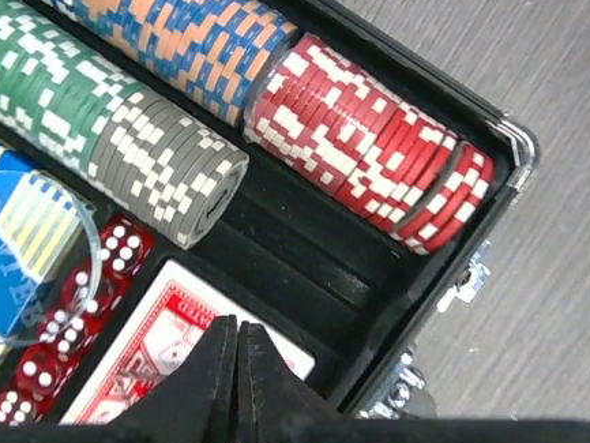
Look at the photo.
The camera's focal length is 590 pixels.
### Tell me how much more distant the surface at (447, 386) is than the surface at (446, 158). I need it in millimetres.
49

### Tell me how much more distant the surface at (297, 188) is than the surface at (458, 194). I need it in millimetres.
31

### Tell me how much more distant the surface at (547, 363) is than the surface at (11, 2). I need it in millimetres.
40

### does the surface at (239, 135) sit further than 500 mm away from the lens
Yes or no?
No

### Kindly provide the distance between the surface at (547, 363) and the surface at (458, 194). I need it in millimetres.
94

